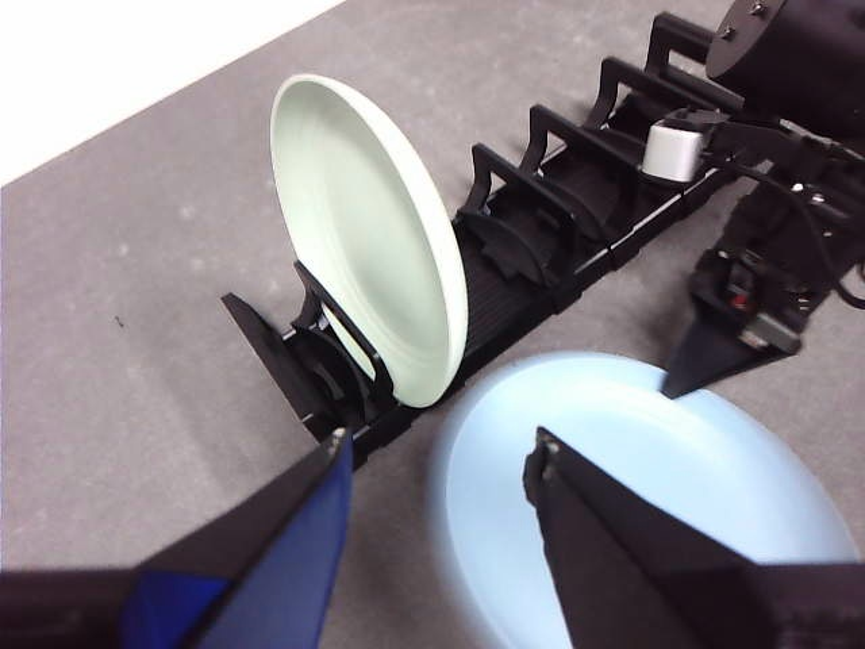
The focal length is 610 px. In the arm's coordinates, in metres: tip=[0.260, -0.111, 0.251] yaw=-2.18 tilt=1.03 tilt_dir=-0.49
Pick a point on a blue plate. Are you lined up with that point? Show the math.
Blue plate: at (635, 472)
Going straight down, the gripper lands at: (531, 639)
Gap right in the picture ≈ 0.066 m
Gap up in the picture ≈ 0.089 m
Picture right, in the arm's axes = (cos(yaw), sin(yaw)) = (cos(-2.18), sin(-2.18)) = (-0.572, -0.820)
Picture up, in the arm's axes = (-sin(yaw), cos(yaw)) = (0.820, -0.572)
Move = gap right × picture right + gap up × picture up = 0.066 × (-0.572, -0.820) + 0.089 × (0.820, -0.572) = (0.035, -0.105) m
Goal = tip + move = (0.260, -0.111) + (0.035, -0.105) = (0.295, -0.216) m
Length of the move = √(0.035² + (-0.105)²) = 0.111 m
Lined up (within 0.02 m)? 0.111 ≥ 0.02, so no
